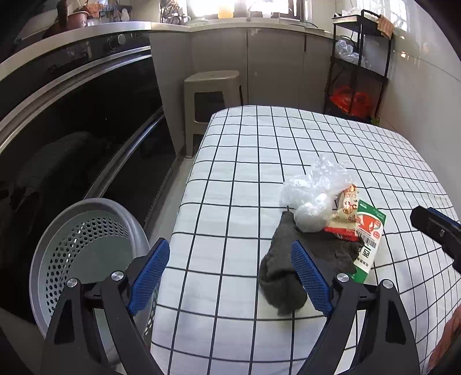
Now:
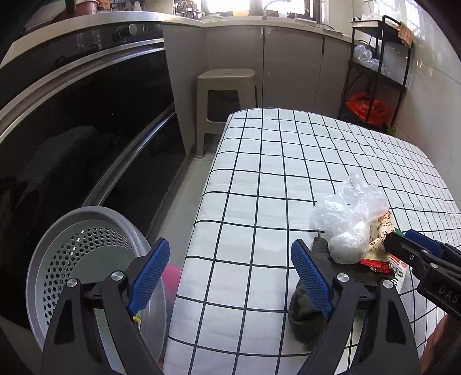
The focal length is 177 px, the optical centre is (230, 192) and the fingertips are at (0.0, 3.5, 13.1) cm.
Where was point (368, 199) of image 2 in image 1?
[332, 176]
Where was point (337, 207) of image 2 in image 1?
[300, 183]
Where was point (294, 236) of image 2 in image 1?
[265, 213]
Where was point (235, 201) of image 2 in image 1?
[213, 186]
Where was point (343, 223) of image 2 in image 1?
[305, 195]
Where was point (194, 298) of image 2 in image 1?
[178, 267]
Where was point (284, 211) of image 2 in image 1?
[256, 191]
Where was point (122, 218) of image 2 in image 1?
[120, 207]
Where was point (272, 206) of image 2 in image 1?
[246, 189]
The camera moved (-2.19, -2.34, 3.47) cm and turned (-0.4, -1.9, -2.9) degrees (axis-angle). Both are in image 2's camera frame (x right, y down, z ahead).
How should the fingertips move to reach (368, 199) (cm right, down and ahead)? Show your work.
Match in image 1: (332, 176)
Lens distortion: too large to triangulate
Depth ≈ 15.3 cm
Right of the camera ≈ 15.3 cm
Down from the camera ≈ 0.7 cm
From the fingertips = (right, down, depth) − fingertips = (15.3, 0.7, 15.3) − (0.0, 3.5, 13.1) = (15.3, -2.8, 2.2) cm
Is that point where the fingertips would close? no
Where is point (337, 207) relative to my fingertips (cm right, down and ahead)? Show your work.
Match in image 1: (300, 183)
Lens distortion: too large to triangulate
Depth ≈ 16.2 cm
Right of the camera ≈ 11.3 cm
Down from the camera ≈ 1.5 cm
From the fingertips = (right, down, depth) − fingertips = (11.3, 1.5, 16.2) − (0.0, 3.5, 13.1) = (11.3, -2.0, 3.1) cm
Is that point where the fingertips would close? no
